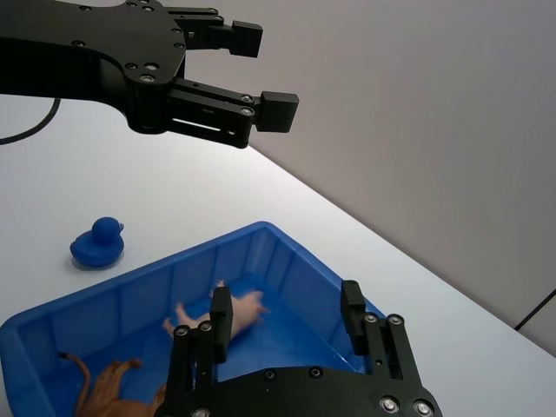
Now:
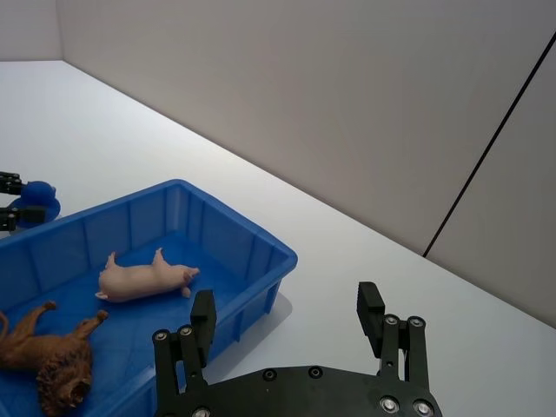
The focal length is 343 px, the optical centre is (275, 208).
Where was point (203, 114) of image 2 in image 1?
[277, 138]
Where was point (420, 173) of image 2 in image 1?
[526, 240]
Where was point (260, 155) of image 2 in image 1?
[334, 189]
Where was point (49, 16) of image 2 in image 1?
hidden
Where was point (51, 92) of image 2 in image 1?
hidden
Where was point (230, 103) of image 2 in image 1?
[309, 132]
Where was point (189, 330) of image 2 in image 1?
on the gripper
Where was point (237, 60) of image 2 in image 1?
[324, 89]
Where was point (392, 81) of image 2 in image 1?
[508, 135]
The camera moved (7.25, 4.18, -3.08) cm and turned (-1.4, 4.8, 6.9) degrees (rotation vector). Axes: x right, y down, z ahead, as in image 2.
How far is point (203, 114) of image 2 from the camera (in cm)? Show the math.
Same point in image 1: (277, 138)
Lens distortion: small
Corrected for the turn = (277, 138) rotated by (1.4, -4.8, -6.9) degrees = (239, 131)
Shift in x = 239 − 203 = 36 px
Pixels from centre = 239 − 275 = -36 px
Depth = (focal length × move right − pixels from centre × move ahead) / shift = (343 × 7.25 − (-36) × (-3.08)) / 36 = (2486.75 − 110.88) / 36 = 2375.87 / 36 = 66.0 cm
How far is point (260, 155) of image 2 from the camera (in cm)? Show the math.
Same point in image 1: (334, 189)
Lens distortion: small
Corrected for the turn = (334, 189) rotated by (1.4, -4.8, -6.9) degrees = (302, 176)
Shift in x = 302 − 260 = 42 px
Pixels from centre = 302 − 275 = 27 px
Depth = (focal length × move right − pixels from centre × move ahead) / shift = (343 × 7.25 − 27 × (-3.08)) / 42 = (2486.75 − (-83.16)) / 42 = 2569.91 / 42 = 61.2 cm
